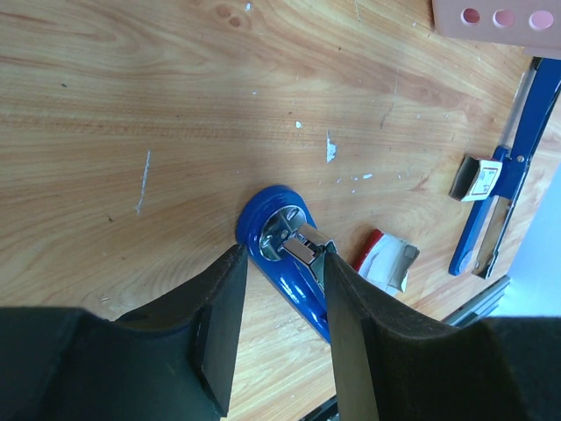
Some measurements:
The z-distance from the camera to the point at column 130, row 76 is 4.0 in.
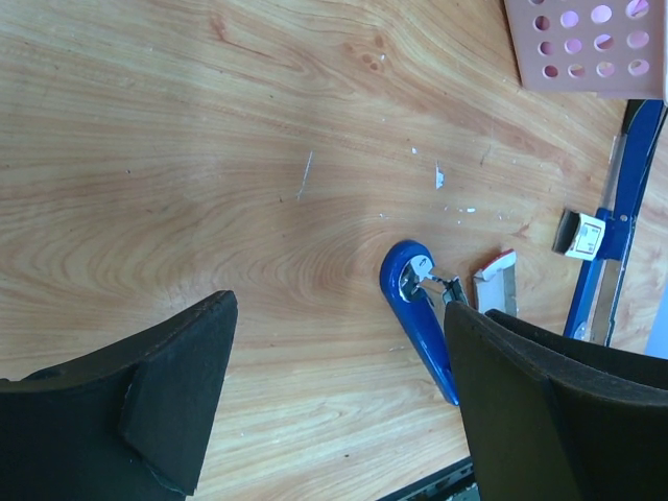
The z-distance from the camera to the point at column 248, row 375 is 7.6 in.
